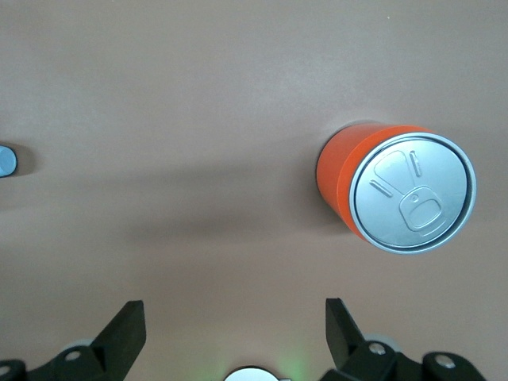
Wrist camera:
In reality, the orange can at (399, 182) is 16.2 centimetres wide.
A ruler laid along the orange can at (399, 182) would read about 24.9 centimetres.
